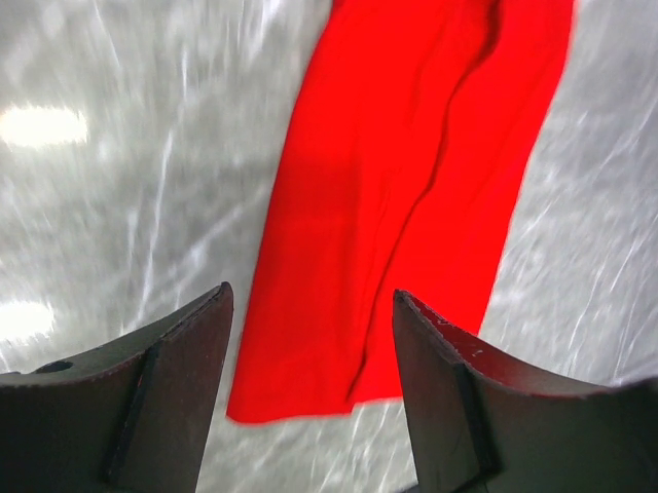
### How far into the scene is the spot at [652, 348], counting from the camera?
62.6 cm

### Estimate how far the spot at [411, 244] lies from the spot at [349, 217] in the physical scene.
6.8 cm

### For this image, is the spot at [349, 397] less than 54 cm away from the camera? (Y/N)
Y

